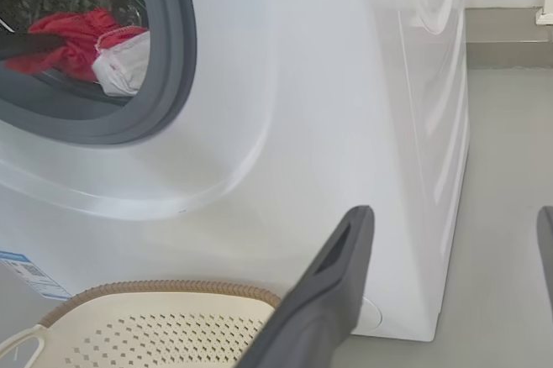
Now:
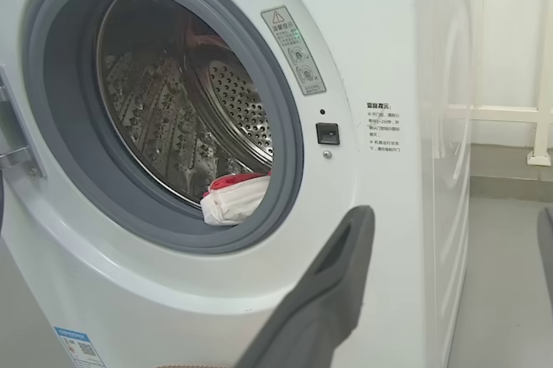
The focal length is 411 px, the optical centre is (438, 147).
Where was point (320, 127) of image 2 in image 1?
out of view
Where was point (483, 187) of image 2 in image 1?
[485, 56]
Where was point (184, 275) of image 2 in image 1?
[98, 175]
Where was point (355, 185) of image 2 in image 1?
[270, 11]
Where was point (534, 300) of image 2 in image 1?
[549, 175]
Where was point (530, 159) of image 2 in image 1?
[540, 18]
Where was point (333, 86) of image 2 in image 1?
out of view
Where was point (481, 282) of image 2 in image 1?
[488, 160]
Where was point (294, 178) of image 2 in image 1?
[182, 13]
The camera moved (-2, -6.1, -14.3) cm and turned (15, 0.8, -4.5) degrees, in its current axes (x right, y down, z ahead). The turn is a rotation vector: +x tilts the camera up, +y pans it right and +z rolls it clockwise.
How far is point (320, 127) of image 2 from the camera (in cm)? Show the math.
In image 1: out of view, so can't triangulate
Depth by eye ~ 39.7 cm
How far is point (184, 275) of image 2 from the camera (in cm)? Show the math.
In image 1: (98, 175)
Lens distortion: too large to triangulate
Depth by eye ~ 51.3 cm
